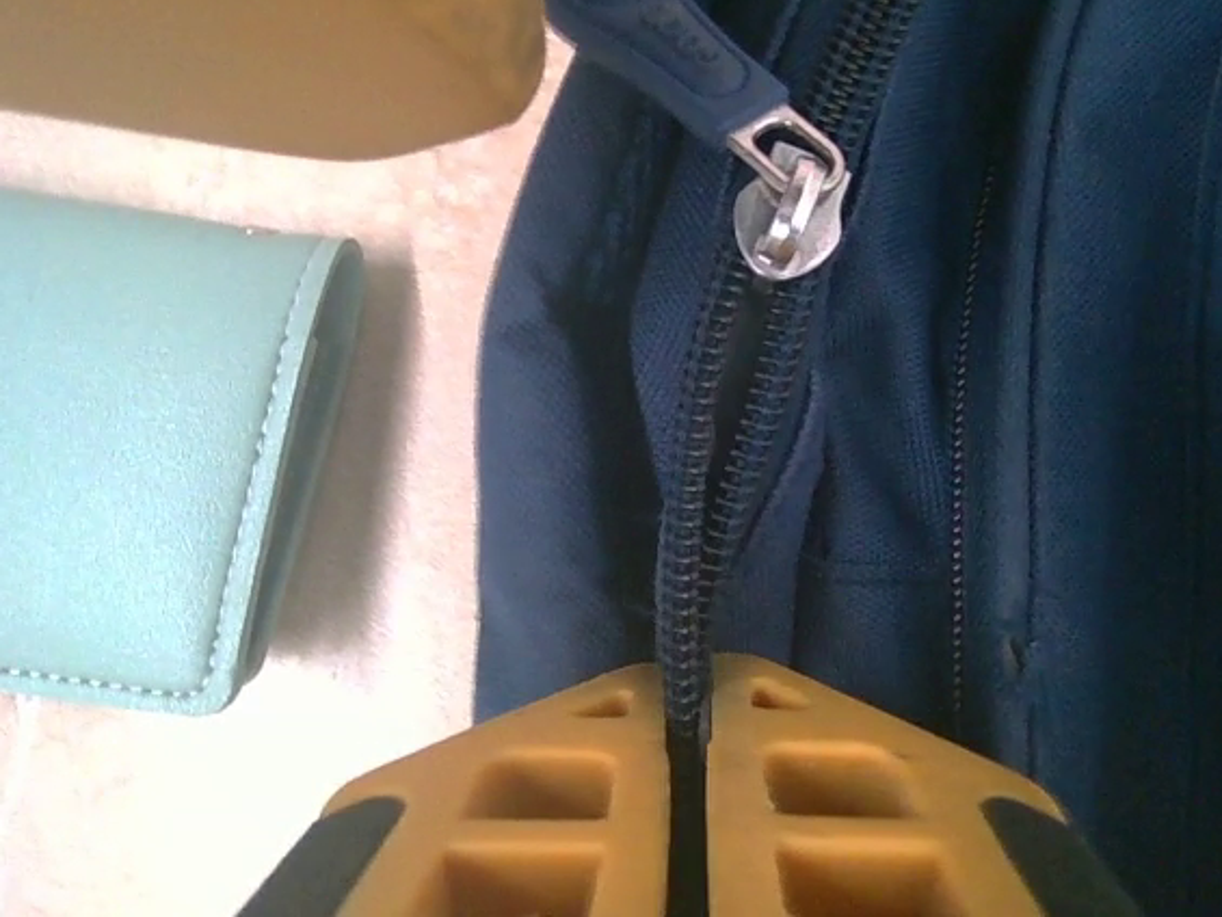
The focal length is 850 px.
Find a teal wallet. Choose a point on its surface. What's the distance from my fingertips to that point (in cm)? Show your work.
Where the fingertips would meet: at (693, 700), depth ≈ 9.4 cm
Teal wallet: at (176, 349), depth ≈ 13.1 cm
Forward = object depth - fingertip depth = 13.1 - 9.4 = 3.7 cm
Right of the fingertips ≈ -8.0 cm
Down from the fingertips ≈ -4.1 cm
Straight-line distance = √(forward² + right² + down²) = √(3.7² + (-8.0)² + (-4.1)²) = 9.7 cm
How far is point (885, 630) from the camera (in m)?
0.106
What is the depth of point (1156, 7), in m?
0.110
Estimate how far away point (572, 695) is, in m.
0.081
